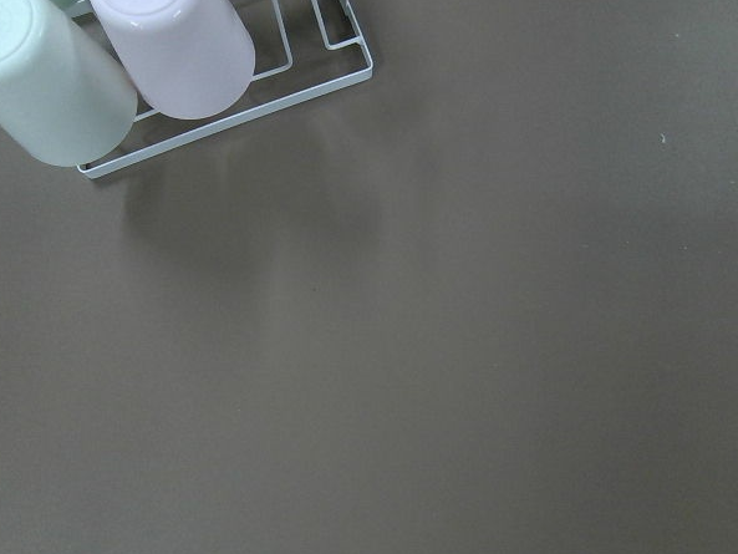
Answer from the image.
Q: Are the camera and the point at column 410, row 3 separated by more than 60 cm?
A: no
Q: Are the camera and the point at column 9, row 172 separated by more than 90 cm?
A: no
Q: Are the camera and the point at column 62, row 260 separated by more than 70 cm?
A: no
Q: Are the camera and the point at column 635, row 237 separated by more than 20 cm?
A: yes
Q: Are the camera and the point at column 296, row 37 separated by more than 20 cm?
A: yes
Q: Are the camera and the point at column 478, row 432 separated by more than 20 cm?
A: yes
